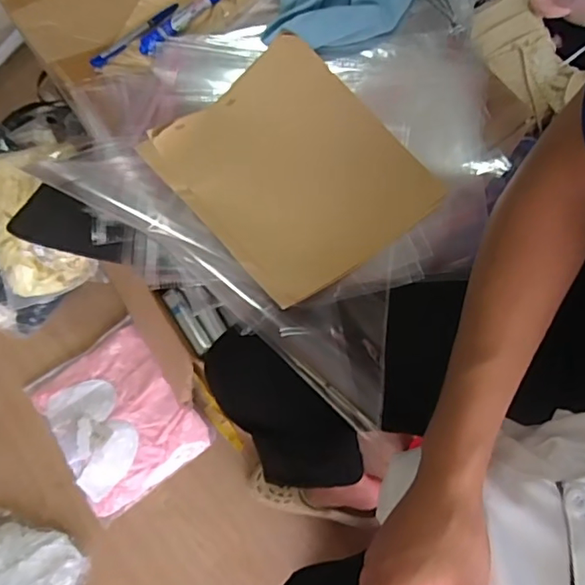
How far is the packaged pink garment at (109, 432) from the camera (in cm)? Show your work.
Opposite edges: (71, 360), (159, 485)
Actual size ≈ 29.8 cm
Size in the image = sqrt((159 - 71)^2 + (485 - 360)^2) = 153 px
Focal length ≈ 530 px
Depth = focal length * actual size / size in the image = 530 * 29.8 / 153 = 103.2 cm
